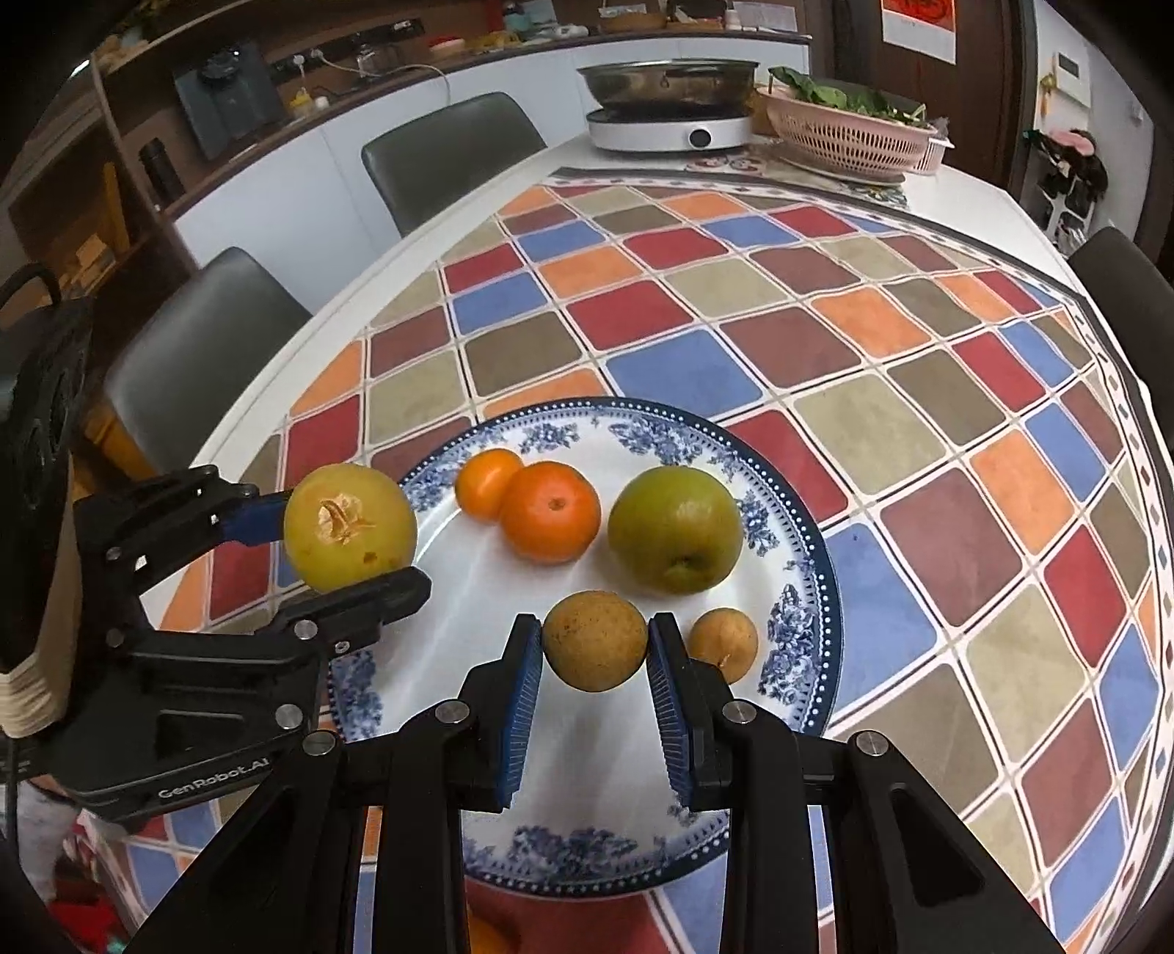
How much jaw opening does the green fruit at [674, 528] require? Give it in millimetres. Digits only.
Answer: 46
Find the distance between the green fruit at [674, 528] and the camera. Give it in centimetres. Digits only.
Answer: 14.7
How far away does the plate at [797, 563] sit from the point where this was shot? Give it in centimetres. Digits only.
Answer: 16.3
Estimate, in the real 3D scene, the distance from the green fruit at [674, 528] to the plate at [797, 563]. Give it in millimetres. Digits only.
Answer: 58
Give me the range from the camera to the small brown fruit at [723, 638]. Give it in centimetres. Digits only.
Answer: 14.2
